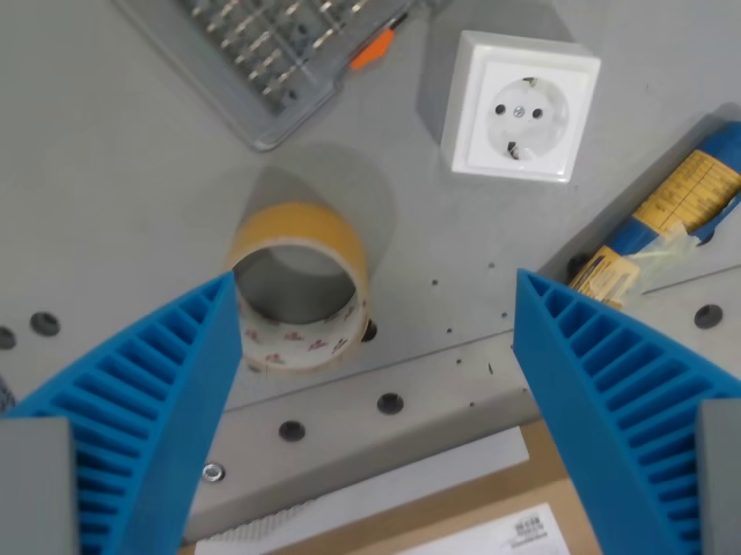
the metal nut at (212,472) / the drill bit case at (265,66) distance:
28.6 cm
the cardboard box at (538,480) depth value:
43.4 cm
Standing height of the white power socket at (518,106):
5.0 cm
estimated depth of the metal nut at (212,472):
49.5 cm
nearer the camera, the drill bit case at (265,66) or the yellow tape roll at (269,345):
The drill bit case
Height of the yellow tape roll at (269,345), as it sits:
5.2 cm
